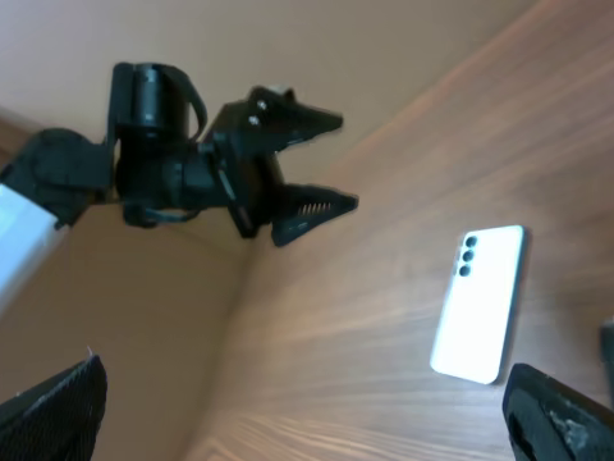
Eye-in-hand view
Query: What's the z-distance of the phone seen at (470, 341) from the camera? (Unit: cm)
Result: Around 38.5cm.
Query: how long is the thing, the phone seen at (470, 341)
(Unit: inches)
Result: Around 5.8in.
